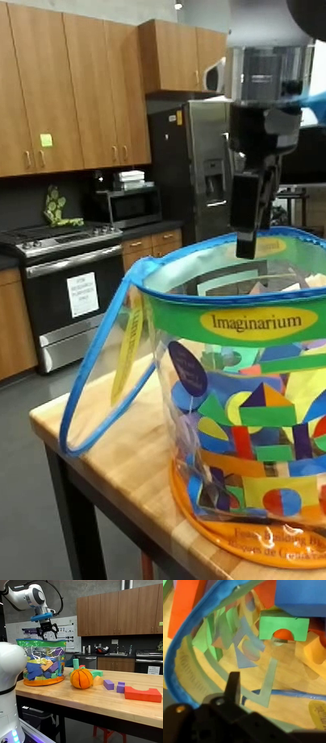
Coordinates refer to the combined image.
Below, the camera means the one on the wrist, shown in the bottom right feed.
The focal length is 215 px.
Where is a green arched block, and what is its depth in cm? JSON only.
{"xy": [284, 623], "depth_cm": 34.3}
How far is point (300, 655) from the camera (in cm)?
36.4
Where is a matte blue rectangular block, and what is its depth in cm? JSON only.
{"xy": [310, 593], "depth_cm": 24.9}
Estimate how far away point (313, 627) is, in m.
0.36
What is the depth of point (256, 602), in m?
0.36
